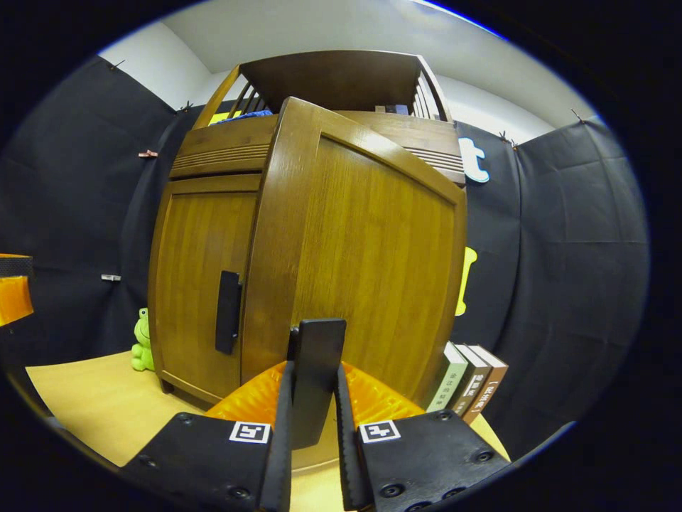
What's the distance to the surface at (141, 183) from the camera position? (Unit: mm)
715 mm.
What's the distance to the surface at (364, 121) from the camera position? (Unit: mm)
328 mm.
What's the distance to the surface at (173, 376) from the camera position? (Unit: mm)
336 mm.
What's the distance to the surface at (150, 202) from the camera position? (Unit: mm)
763 mm.
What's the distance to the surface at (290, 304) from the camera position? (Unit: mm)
146 mm.
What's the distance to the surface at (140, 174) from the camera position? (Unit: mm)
707 mm.
